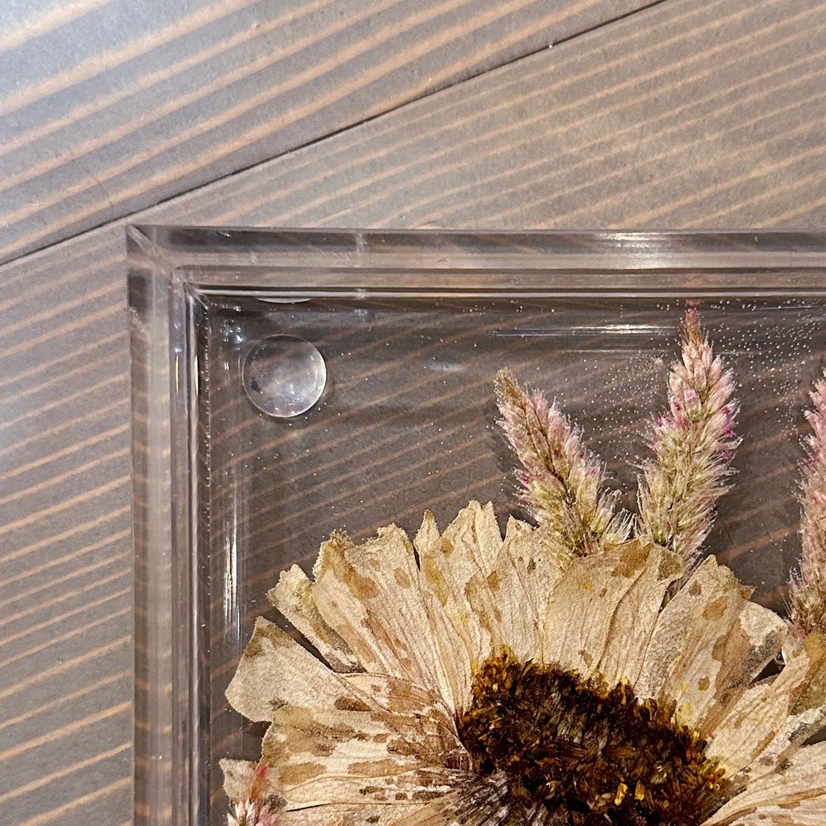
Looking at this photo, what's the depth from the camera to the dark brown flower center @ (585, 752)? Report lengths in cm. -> 15.9 cm
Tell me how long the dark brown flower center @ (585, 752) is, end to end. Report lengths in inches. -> 1.1 in
